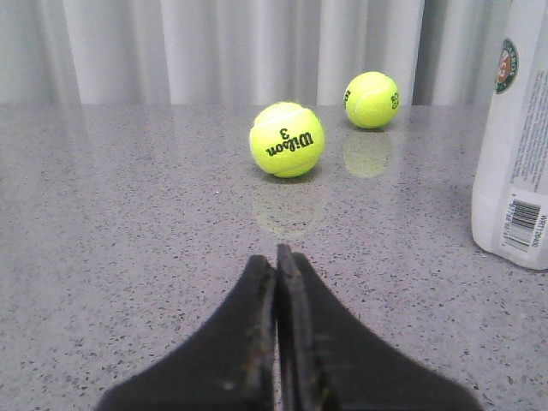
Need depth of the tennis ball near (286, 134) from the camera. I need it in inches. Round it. 14 in
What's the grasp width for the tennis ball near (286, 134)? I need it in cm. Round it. 7 cm
